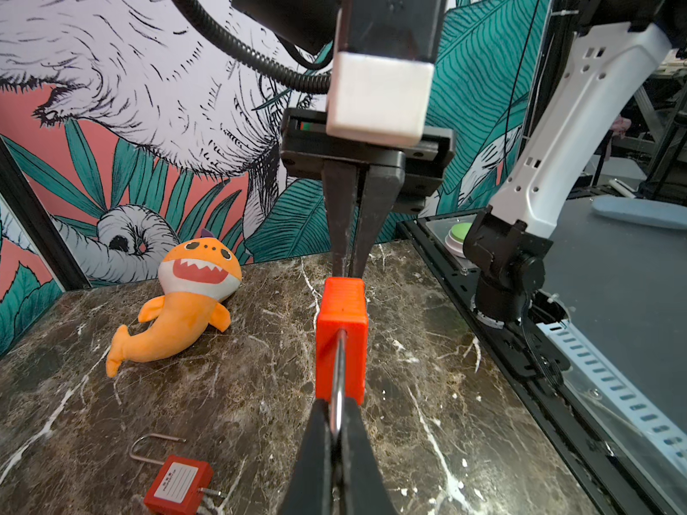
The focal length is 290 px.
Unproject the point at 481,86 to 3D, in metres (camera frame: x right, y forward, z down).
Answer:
(0.278, 0.581, -0.323)

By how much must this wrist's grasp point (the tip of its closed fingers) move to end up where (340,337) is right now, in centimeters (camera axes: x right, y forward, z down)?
(0.2, 1.2, -2.1)

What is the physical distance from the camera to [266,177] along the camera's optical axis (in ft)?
1.92

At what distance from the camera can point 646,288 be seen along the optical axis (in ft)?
1.53

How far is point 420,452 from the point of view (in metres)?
0.31

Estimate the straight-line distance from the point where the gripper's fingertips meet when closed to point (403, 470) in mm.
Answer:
255

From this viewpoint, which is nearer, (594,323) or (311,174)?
(311,174)

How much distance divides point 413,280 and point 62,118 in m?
0.67

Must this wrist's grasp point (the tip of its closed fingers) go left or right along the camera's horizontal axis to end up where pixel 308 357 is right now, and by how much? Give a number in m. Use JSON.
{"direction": "left", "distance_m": 0.045}

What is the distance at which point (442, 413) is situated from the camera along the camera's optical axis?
0.34 metres

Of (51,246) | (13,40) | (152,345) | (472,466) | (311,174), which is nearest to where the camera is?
(311,174)

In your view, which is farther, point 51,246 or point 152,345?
point 51,246

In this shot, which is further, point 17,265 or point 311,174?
point 17,265

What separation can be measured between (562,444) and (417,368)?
153mm

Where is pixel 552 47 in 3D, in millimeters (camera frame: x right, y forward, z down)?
(400, 552, -376)

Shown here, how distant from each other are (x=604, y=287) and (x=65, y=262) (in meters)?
1.00

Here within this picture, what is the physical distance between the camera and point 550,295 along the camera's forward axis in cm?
47.1

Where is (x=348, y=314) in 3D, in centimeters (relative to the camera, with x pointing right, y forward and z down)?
(0.2, 11.3, 2.0)

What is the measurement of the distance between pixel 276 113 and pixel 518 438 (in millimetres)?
572

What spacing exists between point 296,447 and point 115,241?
0.56m

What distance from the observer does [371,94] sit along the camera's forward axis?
0.09 meters

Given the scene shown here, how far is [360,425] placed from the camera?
0.263 ft

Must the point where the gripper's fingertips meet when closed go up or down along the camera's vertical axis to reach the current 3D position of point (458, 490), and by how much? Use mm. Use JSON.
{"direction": "down", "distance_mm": 154}

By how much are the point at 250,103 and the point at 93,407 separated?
1.607ft

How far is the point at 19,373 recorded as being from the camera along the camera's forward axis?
40.9cm

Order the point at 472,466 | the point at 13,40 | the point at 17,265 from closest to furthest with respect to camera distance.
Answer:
the point at 472,466
the point at 13,40
the point at 17,265

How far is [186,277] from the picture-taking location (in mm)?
433
